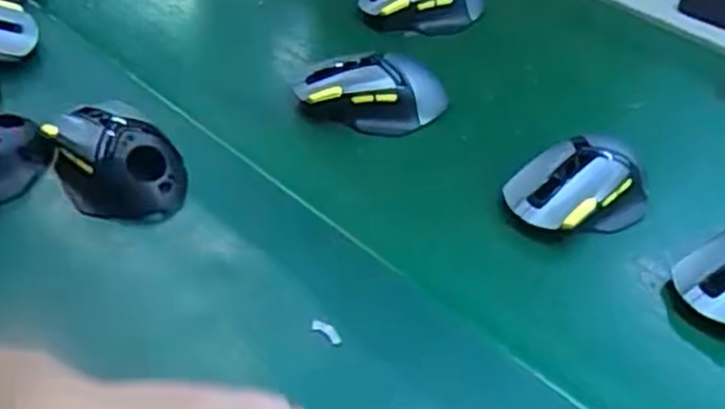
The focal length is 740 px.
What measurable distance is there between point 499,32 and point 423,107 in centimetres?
14.6

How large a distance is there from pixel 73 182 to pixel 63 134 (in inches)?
1.37

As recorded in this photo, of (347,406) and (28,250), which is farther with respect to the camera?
(28,250)

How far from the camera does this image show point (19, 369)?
0.34 m

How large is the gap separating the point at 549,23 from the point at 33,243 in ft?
1.56

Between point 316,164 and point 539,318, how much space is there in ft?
0.67

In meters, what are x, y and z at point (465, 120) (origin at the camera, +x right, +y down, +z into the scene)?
(0.082, -0.067, 0.590)

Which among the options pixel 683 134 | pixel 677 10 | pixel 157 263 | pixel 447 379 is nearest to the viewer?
pixel 447 379

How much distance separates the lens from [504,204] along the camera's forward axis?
524mm

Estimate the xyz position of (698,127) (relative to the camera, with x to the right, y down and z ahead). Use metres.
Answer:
(0.278, -0.063, 0.608)

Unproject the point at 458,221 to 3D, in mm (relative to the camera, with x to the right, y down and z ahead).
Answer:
(70, 12, 536)

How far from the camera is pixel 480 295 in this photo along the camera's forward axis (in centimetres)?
49.8

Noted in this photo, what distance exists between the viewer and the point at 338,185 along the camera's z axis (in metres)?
0.56

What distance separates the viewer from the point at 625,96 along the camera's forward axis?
2.031 feet

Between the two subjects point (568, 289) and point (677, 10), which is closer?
point (568, 289)

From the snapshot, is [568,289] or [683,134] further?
[683,134]

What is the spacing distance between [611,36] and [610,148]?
0.19 m

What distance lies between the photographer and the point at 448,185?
550 millimetres

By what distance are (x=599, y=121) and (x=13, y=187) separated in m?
0.45

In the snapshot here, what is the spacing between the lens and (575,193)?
19.39 inches

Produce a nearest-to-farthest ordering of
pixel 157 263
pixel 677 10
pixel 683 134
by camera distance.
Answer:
pixel 157 263
pixel 683 134
pixel 677 10

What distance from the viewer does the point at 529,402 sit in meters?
0.44

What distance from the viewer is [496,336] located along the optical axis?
482 millimetres
